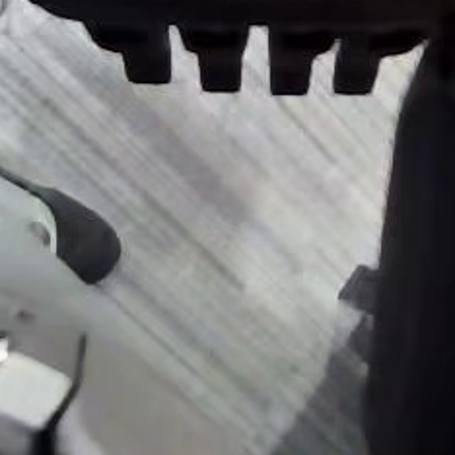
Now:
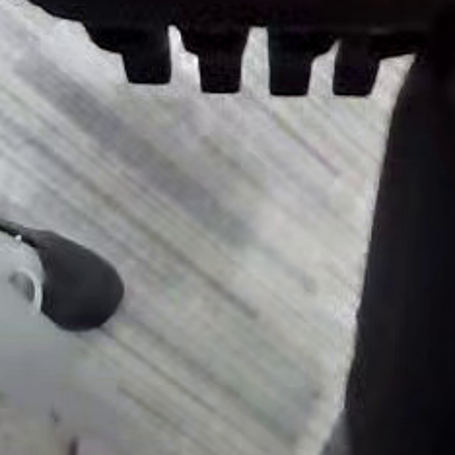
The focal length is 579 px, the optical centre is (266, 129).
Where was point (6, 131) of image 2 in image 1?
[22, 91]
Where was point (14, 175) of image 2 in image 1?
[26, 134]
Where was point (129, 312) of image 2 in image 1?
[125, 273]
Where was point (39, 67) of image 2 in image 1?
[58, 32]
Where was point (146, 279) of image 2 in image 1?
[143, 243]
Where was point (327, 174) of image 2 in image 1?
[324, 161]
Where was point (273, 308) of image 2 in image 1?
[260, 282]
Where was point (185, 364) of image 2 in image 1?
[173, 327]
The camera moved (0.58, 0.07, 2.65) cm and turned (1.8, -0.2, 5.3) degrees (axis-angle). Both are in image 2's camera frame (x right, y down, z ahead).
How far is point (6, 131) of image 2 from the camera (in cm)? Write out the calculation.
Match in image 1: (22, 91)
Lens distortion: small
Corrected for the turn = (22, 91) rotated by (-1.8, 0.2, -5.3) degrees = (23, 132)
Shift in x = 23 - 6 = 17 px
Pixels from centre = 23 - 266 = -243 px
Depth = (focal length * move right - pixels from centre * move ahead) / shift = (579 * 0.58 - (-243) * 2.65) / 17 = (335.82 - (-643.95)) / 17 = 979.77 / 17 = 57.6 cm
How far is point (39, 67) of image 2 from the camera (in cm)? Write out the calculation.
Match in image 1: (58, 32)
Lens distortion: small
Corrected for the turn = (58, 32) rotated by (-1.8, 0.2, -5.3) degrees = (54, 70)
Shift in x = 54 - 39 = 15 px
Pixels from centre = 54 - 266 = -212 px
Depth = (focal length * move right - pixels from centre * move ahead) / shift = (579 * 0.58 - (-212) * 2.65) / 15 = (335.82 - (-561.8)) / 15 = 897.62 / 15 = 59.8 cm
